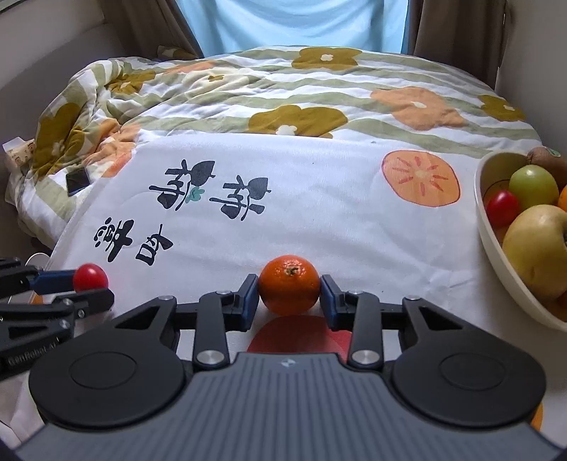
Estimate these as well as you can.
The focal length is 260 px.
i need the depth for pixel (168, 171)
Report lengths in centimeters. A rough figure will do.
26
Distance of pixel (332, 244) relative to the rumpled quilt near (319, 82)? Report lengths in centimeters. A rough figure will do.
76
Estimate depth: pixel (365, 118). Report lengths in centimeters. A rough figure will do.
61
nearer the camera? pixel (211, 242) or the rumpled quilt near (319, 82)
pixel (211, 242)
